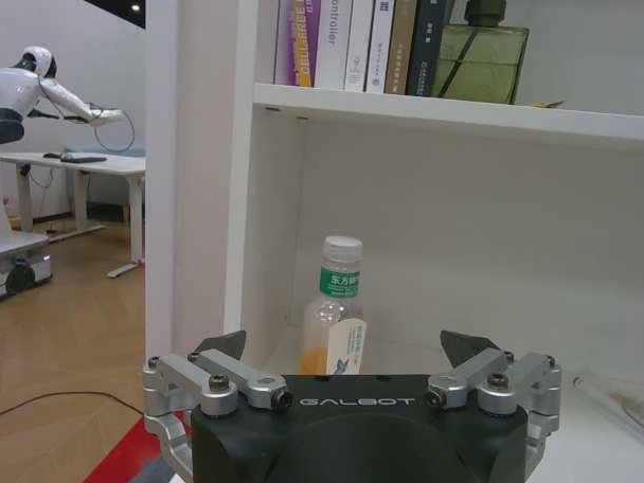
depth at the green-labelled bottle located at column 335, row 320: 0.425 m
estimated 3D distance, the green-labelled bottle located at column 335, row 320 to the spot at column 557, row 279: 0.374 m
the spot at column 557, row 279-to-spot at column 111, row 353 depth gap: 1.327 m
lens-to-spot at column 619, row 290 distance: 0.589 m
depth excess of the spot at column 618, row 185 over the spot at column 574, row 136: 0.192 m
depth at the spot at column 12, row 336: 1.982 m
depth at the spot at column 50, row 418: 1.481 m
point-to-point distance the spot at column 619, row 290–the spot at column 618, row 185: 0.151 m
